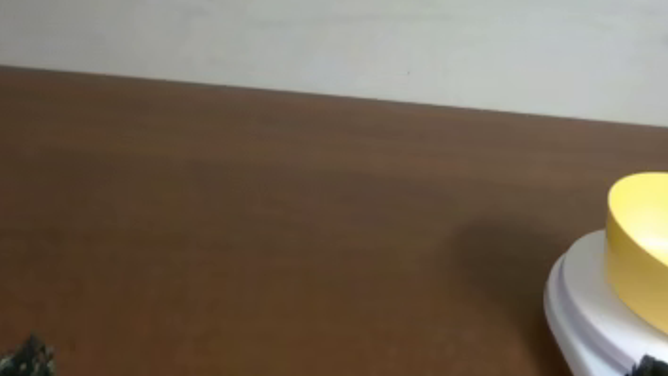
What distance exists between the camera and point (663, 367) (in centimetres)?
9.0

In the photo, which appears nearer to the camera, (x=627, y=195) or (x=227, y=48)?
(x=627, y=195)

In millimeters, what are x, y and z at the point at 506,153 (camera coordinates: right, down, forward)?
(160, -32, 563)

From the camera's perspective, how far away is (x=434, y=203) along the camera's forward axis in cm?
47.5

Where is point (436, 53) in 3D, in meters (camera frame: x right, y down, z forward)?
(0.104, -0.136, 0.614)

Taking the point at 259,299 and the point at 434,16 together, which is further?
the point at 434,16

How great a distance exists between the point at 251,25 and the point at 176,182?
20.7cm

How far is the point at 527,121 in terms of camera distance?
2.082ft

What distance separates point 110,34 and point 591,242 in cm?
46.3

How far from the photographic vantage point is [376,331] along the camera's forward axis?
34.9cm

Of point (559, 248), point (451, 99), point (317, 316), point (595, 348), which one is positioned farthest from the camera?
point (451, 99)

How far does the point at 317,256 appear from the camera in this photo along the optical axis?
401 millimetres

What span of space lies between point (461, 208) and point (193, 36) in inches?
12.12

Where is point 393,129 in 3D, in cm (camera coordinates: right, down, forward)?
(5.6, -5.5, 57.5)

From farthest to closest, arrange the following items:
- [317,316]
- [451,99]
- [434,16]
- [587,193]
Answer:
1. [451,99]
2. [434,16]
3. [587,193]
4. [317,316]

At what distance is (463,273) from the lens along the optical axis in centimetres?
40.5

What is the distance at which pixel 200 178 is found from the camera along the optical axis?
1.513ft

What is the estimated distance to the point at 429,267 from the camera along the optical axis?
1.333 feet

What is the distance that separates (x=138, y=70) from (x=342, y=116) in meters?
0.21

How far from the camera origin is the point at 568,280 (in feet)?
1.16

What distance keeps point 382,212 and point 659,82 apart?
390 millimetres

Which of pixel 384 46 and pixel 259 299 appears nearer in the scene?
pixel 259 299

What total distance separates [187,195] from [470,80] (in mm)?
333
